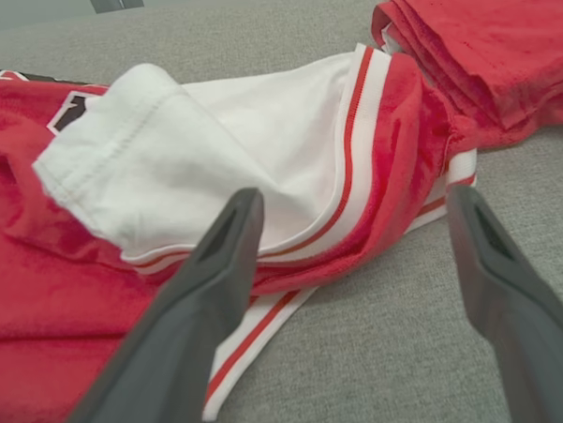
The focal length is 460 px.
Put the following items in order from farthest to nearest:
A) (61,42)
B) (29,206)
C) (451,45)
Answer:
(61,42)
(451,45)
(29,206)

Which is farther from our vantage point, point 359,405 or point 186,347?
point 359,405

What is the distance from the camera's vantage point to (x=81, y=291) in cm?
18.2

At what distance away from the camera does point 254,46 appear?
1.012ft

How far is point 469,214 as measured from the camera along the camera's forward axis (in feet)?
0.305

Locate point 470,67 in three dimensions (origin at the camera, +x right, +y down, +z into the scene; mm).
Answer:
(92, -69, 210)

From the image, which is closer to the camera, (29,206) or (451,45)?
(29,206)

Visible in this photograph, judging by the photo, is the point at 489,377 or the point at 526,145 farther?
the point at 526,145

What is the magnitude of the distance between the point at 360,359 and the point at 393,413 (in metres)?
0.021

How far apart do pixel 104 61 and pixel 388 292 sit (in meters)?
0.253

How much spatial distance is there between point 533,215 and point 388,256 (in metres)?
0.069

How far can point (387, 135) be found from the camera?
173mm

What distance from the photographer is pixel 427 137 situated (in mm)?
182

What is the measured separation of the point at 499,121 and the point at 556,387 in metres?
0.178

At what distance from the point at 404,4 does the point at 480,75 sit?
0.082 metres

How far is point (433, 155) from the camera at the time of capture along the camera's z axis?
183 mm

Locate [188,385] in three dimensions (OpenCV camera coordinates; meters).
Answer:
(-0.015, 0.028, 0.079)

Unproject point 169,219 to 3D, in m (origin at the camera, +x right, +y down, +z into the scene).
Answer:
(-0.036, 0.002, 0.154)

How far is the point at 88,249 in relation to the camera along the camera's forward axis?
18.6 centimetres

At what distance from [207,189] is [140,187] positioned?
0.022 metres

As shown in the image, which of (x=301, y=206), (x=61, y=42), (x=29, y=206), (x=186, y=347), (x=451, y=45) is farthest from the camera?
(x=61, y=42)

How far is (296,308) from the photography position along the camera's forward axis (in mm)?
183

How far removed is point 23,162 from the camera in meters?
0.188
